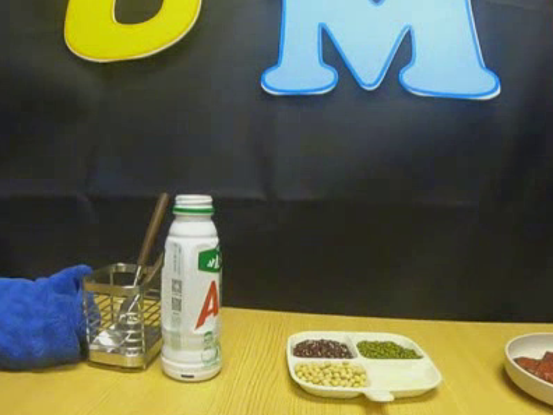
**Question:** Is it the spot at pixel x=31, y=201 or the white bottle located at x=192, y=292 that's farther from the camera? Use a full sentence.
**Answer:** Ranking the spot at pixel x=31, y=201 and the white bottle located at x=192, y=292 by depth, the farther comes out as the spot at pixel x=31, y=201.

**Question:** Judge whether the blue cloth located at x=17, y=317 lies more than 21 centimeters away from the camera. Yes or no?
**Answer:** Yes

**Question:** Depth reading at the spot at pixel x=102, y=57? Use a full sentence.
**Answer:** The image puts the spot at pixel x=102, y=57 at a depth of 76.4 centimeters.

**Question:** Find the distance between the spot at pixel x=267, y=172 and the camera. Use a full sentence.
**Answer:** The spot at pixel x=267, y=172 lies at roughly 69.8 centimeters from the camera.

**Question:** Taking 50 centimeters as the threshold, is the spot at pixel x=441, y=144 beyond it from the camera? Yes or no?
**Answer:** Yes

**Question:** Could you check which is nearer to the camera, the spot at pixel x=485, y=369 or the spot at pixel x=208, y=173? Use a full sentence.
**Answer:** Out of the spot at pixel x=485, y=369 and the spot at pixel x=208, y=173, closest to the camera is the spot at pixel x=485, y=369.

**Question:** Tell me how far it is between the blue cloth located at x=17, y=317 and the white bottle located at x=192, y=292. Use a full sentence.
**Answer:** The actual distance between the blue cloth located at x=17, y=317 and the white bottle located at x=192, y=292 is close to 20.2 centimeters.

